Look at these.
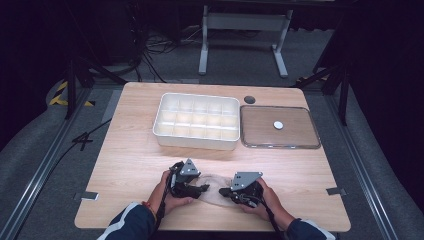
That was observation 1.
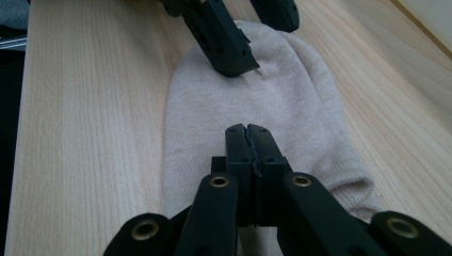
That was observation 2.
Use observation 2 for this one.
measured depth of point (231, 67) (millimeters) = 125
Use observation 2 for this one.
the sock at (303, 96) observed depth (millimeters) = 116
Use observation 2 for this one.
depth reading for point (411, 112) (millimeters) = 132
